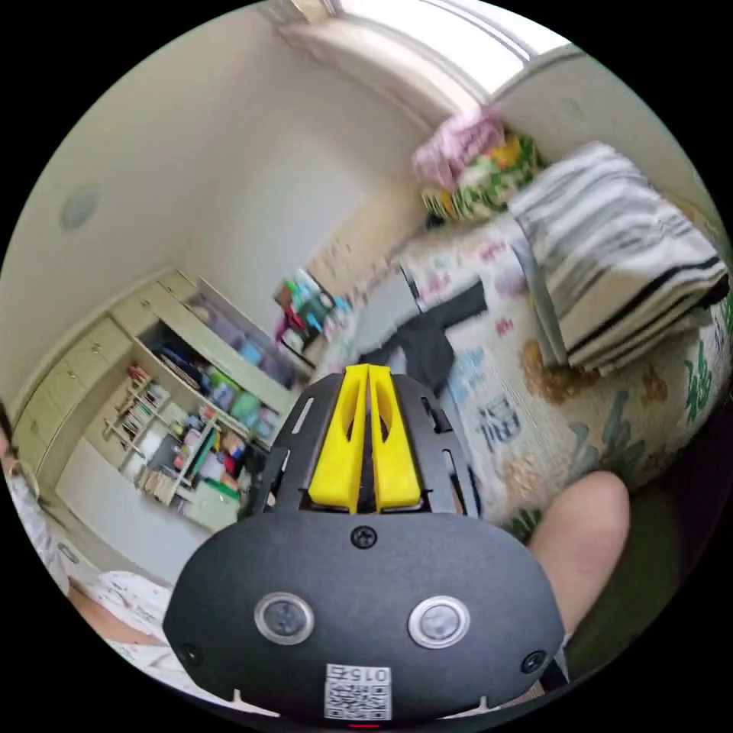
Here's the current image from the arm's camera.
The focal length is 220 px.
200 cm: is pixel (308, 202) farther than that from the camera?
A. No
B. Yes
B. Yes
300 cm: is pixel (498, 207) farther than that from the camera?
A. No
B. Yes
A. No
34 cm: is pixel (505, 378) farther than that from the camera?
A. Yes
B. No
A. Yes
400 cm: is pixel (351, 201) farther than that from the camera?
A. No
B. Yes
A. No
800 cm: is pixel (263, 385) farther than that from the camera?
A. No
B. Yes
A. No
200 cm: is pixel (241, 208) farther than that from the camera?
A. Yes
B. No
A. Yes
